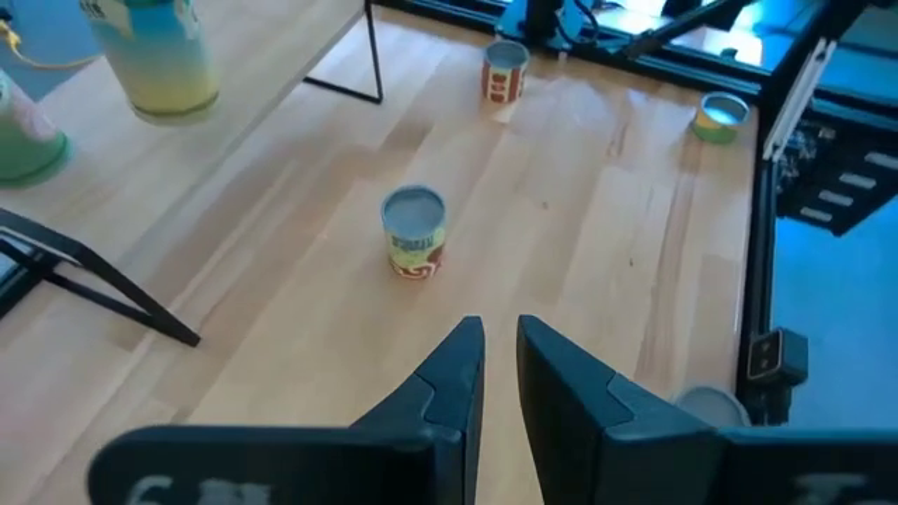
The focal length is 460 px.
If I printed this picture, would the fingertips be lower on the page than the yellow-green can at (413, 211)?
yes
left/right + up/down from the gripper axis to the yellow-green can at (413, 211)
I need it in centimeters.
left: 5.1 centimetres, down: 5.7 centimetres
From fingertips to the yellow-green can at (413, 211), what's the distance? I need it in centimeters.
35.5 centimetres
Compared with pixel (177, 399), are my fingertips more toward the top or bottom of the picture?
top
